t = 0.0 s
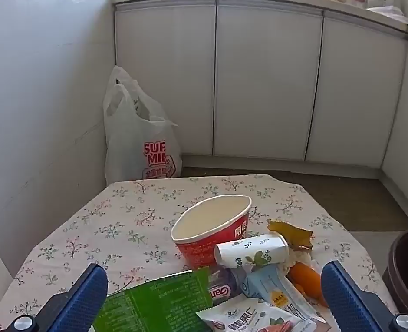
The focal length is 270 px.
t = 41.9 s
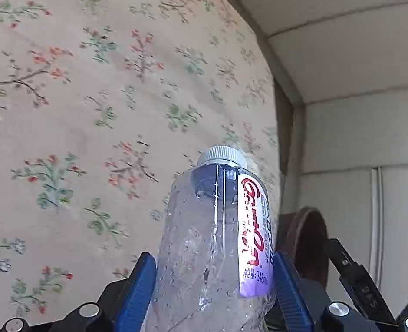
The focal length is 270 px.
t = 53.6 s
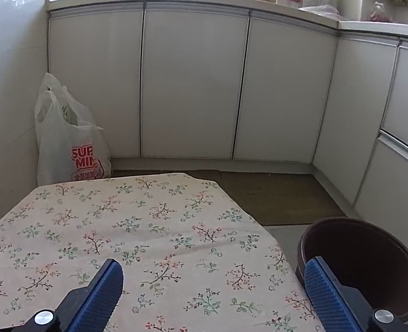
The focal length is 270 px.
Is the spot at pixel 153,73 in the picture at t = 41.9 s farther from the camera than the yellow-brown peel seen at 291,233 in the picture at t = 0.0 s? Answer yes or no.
No
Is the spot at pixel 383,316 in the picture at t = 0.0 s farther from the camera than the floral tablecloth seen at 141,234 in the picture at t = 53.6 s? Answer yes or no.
No
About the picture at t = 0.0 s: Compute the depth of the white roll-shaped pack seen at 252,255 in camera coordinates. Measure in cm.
Approximately 30.5 centimeters
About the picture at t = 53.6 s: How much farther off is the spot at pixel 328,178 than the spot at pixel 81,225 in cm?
Approximately 63.7 centimeters
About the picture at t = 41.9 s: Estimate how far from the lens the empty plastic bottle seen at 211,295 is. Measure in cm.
Approximately 9.5 centimeters
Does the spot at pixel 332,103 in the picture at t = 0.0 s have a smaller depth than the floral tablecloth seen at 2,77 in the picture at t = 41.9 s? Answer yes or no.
No
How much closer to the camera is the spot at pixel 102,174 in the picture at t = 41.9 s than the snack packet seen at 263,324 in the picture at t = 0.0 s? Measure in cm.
3.7 centimeters
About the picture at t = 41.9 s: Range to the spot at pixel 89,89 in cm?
Approximately 20.8 centimeters
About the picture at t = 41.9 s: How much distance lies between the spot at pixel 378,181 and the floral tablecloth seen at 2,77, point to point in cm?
Approximately 101.5 centimeters
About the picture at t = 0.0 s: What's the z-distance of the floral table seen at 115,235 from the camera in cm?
Approximately 45.8 centimeters
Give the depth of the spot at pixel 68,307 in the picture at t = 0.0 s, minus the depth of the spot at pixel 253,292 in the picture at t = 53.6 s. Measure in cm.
-28.9 centimeters
